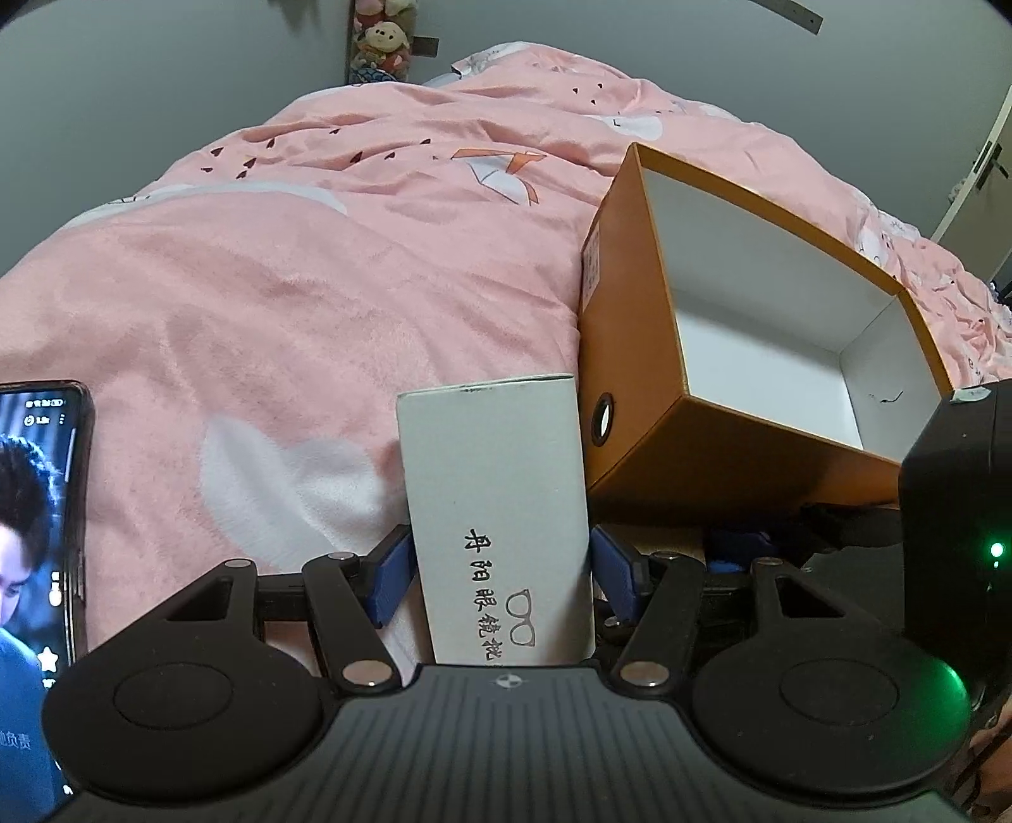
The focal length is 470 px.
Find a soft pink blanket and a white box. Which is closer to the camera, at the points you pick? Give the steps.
Soft pink blanket: pixel (370, 244), depth ≈ 22.2 cm
White box: pixel (493, 461), depth ≈ 13.0 cm
Compare the depths: 13.0 < 22.2
Closer: white box
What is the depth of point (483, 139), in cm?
41.2
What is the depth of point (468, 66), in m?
0.840
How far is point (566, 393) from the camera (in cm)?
13.0
